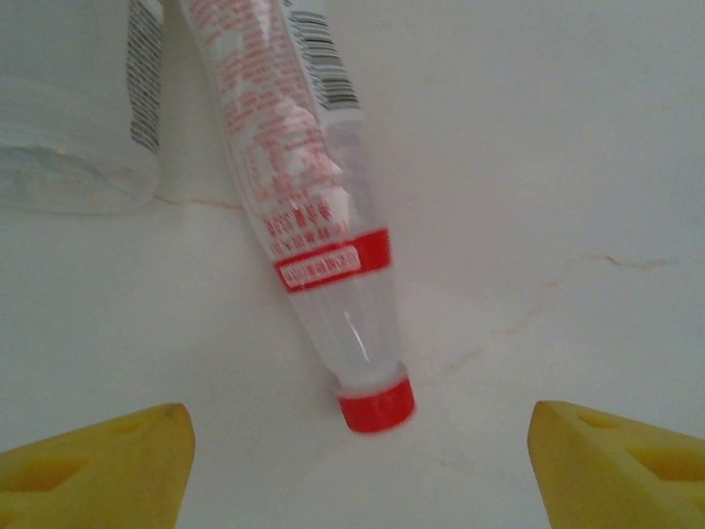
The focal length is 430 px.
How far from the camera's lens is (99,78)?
0.129 metres

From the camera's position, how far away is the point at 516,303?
214mm

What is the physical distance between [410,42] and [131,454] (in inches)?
8.37

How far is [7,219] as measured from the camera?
16.6 cm

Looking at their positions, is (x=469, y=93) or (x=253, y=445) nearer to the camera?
(x=253, y=445)

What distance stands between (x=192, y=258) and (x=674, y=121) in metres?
0.276

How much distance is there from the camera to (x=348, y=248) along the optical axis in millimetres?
150

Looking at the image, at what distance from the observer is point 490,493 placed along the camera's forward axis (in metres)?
0.201

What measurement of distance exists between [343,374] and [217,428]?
59 millimetres

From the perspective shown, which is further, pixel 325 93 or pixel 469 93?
pixel 469 93

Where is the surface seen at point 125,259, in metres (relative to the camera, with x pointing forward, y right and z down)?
(0.174, -0.092, -0.002)

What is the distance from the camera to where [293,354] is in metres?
0.186

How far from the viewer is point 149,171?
14.6cm

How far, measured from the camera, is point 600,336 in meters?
0.223

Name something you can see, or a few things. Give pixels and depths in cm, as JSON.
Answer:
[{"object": "barcode strip", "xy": [144, 77], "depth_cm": 14.7}, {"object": "red-printed label", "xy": [299, 198], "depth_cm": 14.6}]

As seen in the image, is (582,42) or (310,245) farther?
(582,42)

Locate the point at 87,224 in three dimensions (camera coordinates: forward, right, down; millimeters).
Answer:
(173, -107, -16)

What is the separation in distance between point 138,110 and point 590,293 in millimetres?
222
